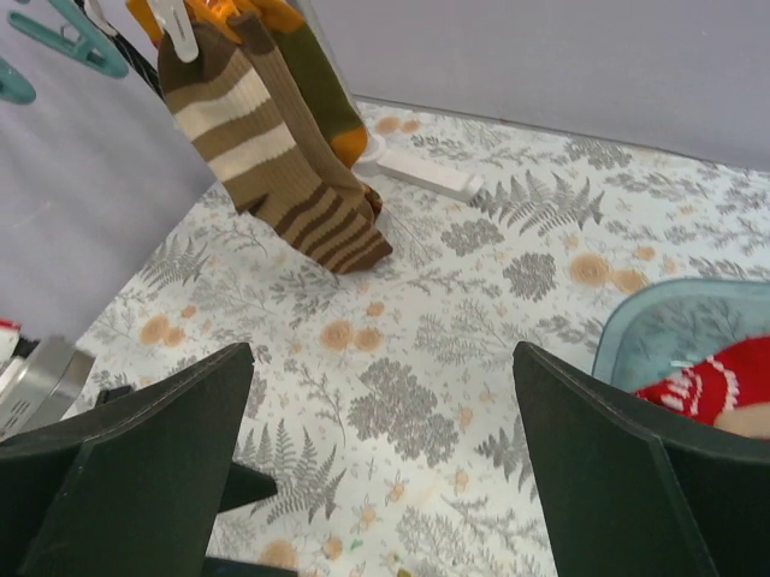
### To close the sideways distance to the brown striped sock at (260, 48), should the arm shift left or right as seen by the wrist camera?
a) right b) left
b

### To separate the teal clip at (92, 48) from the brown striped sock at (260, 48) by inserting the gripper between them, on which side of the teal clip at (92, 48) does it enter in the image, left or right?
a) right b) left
a

